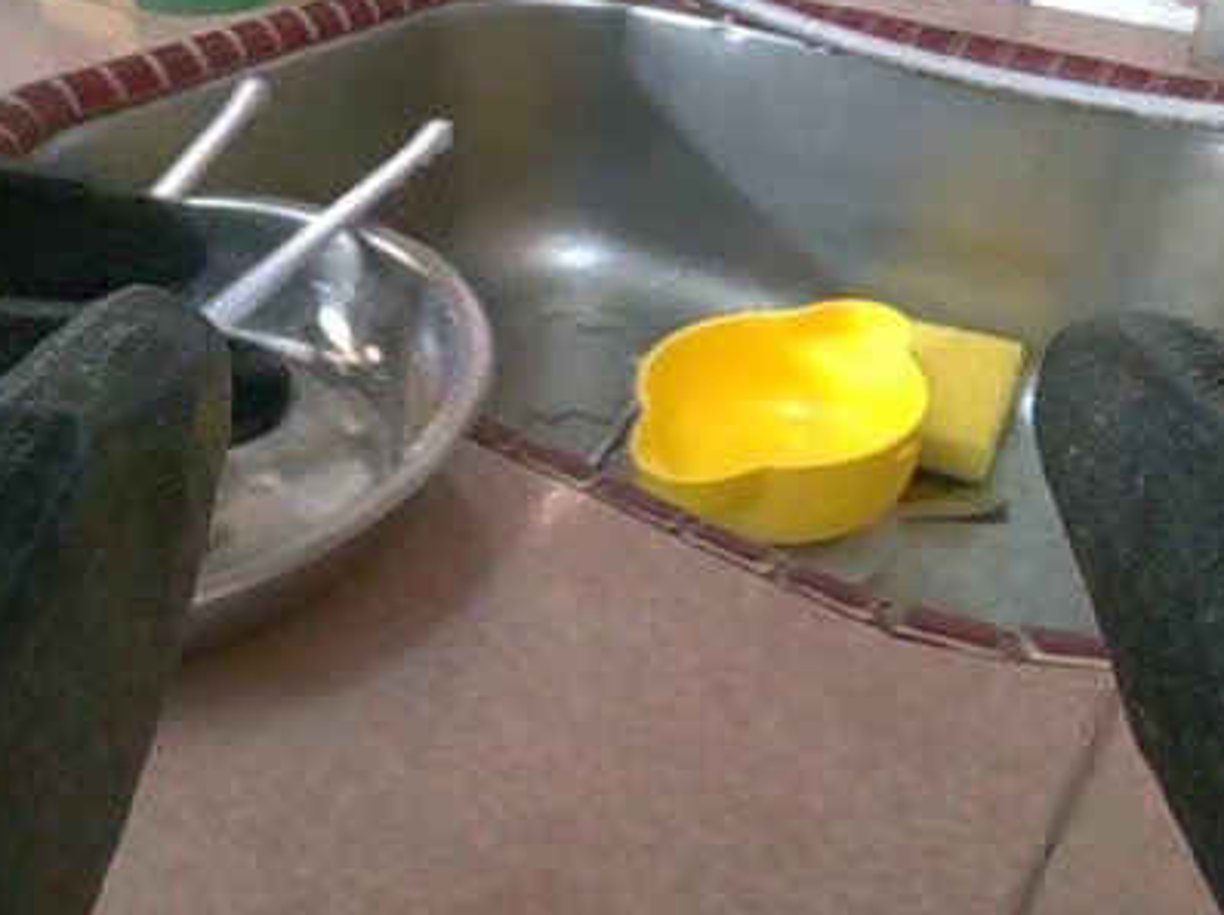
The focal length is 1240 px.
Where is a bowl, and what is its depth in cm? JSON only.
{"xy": [781, 417], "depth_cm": 49.1}
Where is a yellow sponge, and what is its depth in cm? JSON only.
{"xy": [972, 365], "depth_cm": 52.2}
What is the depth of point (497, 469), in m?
0.25
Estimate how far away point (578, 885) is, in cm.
17.2
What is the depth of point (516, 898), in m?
0.17
